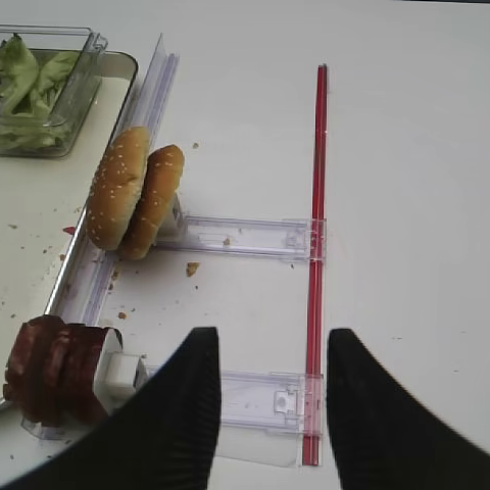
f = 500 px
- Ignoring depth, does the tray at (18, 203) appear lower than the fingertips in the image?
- no
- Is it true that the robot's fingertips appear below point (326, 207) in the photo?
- yes
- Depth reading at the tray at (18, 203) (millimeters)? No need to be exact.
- 428 millimetres
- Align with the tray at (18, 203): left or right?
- left
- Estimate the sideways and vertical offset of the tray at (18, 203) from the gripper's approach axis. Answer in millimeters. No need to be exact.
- left 216 millimetres / down 63 millimetres
